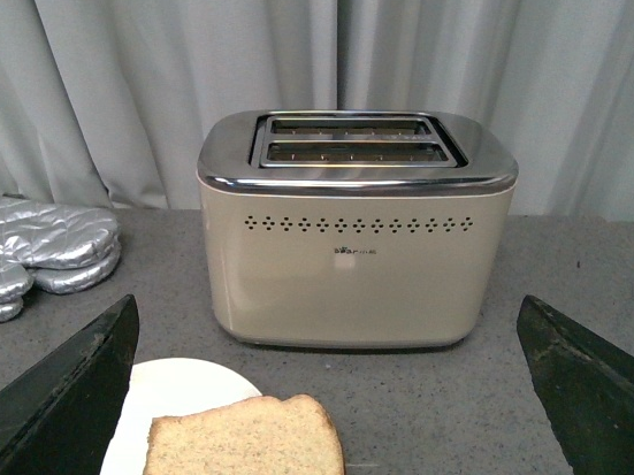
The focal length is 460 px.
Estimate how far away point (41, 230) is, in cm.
51.9
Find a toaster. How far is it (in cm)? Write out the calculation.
Pixel: (353, 222)
Endpoints: (204, 229), (502, 229)
Apparent size = 502 - 204 = 298 px
Real size ~ 22.7 cm
Distance from the camera = focal length * real size / apparent size = 460 * 22.7 / 298 = 35.0 cm
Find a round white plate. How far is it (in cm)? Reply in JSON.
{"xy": [167, 385], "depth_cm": 37.9}
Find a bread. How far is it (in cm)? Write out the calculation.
Pixel: (266, 435)
Endpoints: (150, 434), (336, 434)
Apparent size = 336 - 150 = 186 px
Real size ~ 13.4 cm
Distance from the camera = focal length * real size / apparent size = 460 * 13.4 / 186 = 33.1 cm
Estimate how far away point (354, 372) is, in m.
0.40
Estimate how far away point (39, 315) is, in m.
0.46
